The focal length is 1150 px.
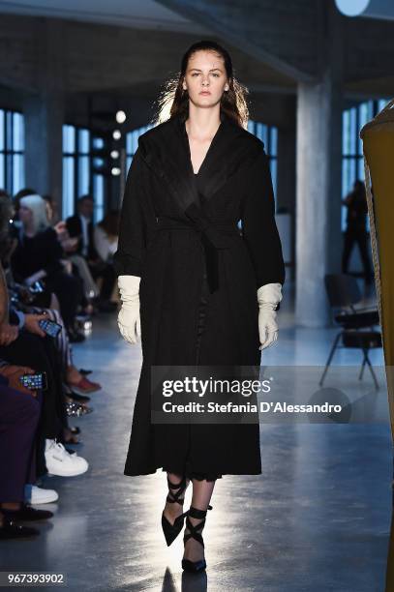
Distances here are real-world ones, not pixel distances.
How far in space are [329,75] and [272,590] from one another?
981cm

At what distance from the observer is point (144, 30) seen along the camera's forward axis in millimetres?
17750

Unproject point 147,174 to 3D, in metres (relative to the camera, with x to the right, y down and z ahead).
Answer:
(-0.17, -0.42, 3.98)

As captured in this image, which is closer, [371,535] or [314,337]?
[371,535]

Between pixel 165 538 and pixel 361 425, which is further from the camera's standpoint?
pixel 361 425

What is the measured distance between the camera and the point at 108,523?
455 cm

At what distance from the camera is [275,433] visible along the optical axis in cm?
664

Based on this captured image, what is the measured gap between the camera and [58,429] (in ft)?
17.1

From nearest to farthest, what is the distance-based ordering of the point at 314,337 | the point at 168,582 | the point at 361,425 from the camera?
the point at 168,582 < the point at 361,425 < the point at 314,337

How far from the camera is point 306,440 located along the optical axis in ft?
21.0

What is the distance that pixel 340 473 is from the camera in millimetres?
5508

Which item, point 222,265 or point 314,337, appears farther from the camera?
point 314,337

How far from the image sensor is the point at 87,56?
18219 mm

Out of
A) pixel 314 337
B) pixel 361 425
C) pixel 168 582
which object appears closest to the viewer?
pixel 168 582

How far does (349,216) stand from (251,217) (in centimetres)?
1758

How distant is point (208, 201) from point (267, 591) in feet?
4.26

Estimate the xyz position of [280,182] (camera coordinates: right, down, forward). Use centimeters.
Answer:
(197, -270, 2727)

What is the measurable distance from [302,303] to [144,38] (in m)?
6.49

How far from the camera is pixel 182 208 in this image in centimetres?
388

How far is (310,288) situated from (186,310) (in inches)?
363

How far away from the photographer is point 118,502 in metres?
4.92

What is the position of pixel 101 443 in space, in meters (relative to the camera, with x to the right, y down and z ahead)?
(-0.52, 0.80, 6.25)

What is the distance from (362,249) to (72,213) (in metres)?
8.17
